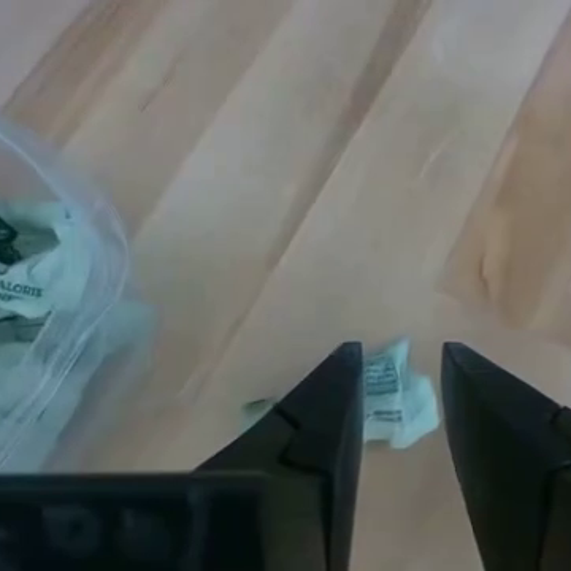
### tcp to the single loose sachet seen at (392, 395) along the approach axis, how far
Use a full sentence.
The forward offset of the single loose sachet seen at (392, 395) from the gripper's fingertips along the approach axis is 1.0 cm.

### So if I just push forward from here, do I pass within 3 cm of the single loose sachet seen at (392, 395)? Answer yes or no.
yes

